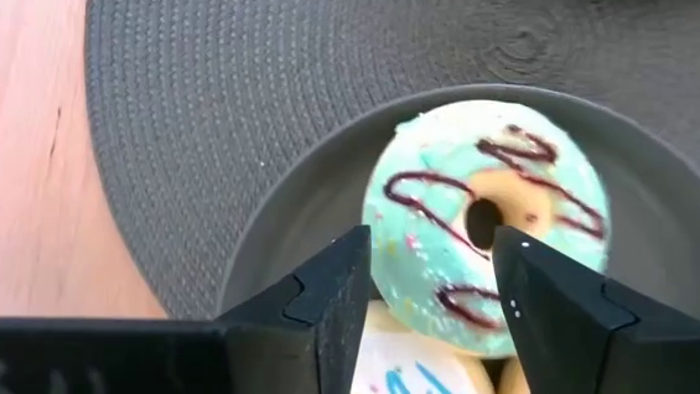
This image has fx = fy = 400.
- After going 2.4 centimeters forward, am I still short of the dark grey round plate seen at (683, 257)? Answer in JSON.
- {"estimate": true}
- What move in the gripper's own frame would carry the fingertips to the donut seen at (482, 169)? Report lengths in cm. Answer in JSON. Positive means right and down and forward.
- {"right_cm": 2.1, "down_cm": -1.4, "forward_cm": 2.3}
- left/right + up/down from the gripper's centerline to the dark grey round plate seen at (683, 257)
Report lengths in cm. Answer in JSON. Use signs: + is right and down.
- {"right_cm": 10.7, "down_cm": 2.9}
